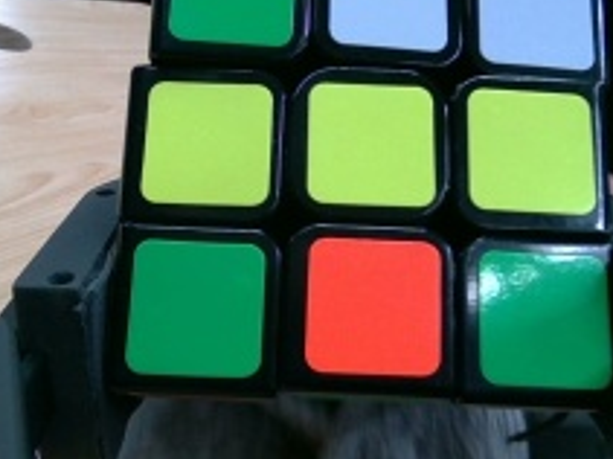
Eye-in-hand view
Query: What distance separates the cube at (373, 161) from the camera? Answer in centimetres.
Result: 8 cm.
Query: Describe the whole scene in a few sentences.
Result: A black-framed puzzle cube fills most of the view, with its top row partly cut off; its visible stickers are green, pale blue, yellow-green and red. A dark grey mechanical part with small holes sits at the left, next to the cube. Behind is a light wood-grain surface, and something grey and blurry shows below the cube.
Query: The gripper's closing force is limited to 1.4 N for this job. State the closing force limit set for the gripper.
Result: 1.4 N
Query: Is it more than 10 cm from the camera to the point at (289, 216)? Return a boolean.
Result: False
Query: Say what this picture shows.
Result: A close-up of a black puzzle cube with coloured square stickers, with a dark gripper-like part beside it and a light wood surface behind.
